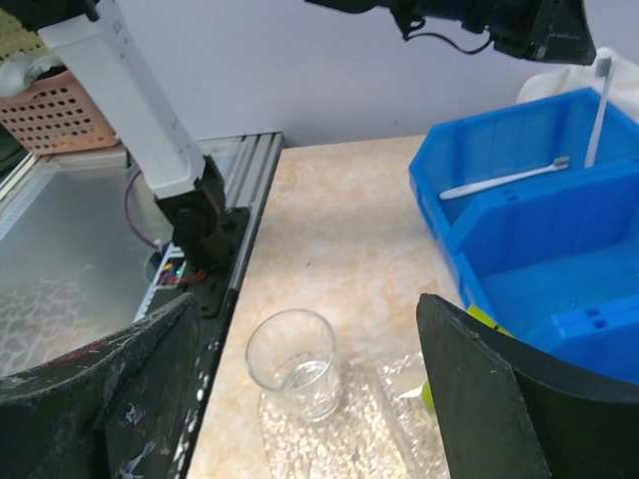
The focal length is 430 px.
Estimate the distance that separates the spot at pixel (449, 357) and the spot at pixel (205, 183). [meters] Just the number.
0.431
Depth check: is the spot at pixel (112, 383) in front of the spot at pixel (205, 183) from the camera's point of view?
yes
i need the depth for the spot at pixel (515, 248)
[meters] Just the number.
0.475
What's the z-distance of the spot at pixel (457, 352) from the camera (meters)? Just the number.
0.108
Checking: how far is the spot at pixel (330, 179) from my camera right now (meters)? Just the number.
0.691
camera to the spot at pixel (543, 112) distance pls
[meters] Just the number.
0.540
